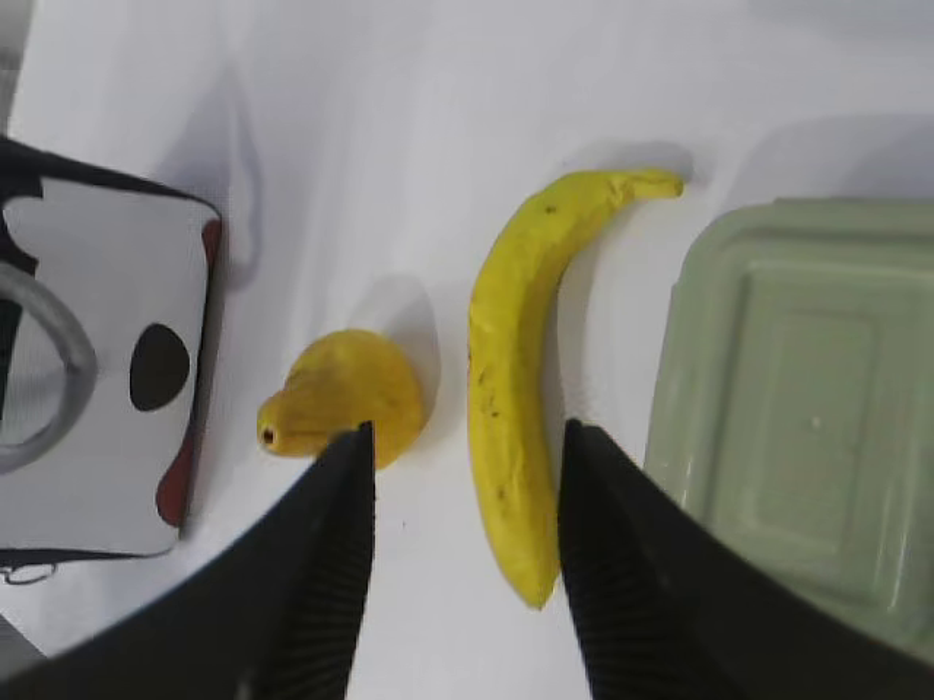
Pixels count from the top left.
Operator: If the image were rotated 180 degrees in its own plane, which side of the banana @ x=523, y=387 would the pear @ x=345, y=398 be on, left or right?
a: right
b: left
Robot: a
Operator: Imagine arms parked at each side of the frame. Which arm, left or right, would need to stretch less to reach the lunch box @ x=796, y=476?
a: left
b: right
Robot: b
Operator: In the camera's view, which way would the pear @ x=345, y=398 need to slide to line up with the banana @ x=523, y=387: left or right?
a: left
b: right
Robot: b
